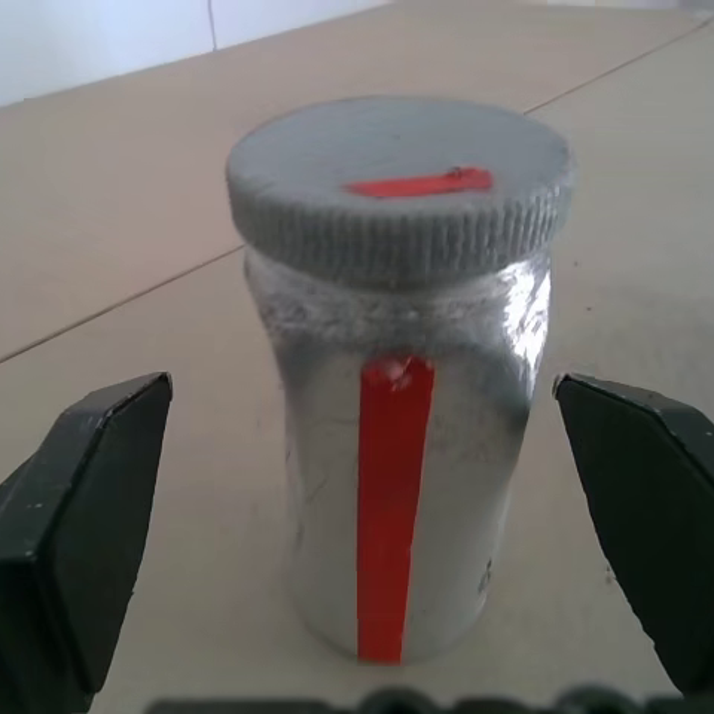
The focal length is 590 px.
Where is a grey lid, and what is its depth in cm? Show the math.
Location: (290, 170)
Endpoints: (229, 191), (570, 191)
Span in the image = 570 - 229 = 341 px
Physical span ≈ 4.3 cm
Distance = focal length × physical span / span in the image = 590 × 4.3 / 341 = 7.4 cm
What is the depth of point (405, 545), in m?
0.102
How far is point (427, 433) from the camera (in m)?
0.085
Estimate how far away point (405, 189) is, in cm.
6.8
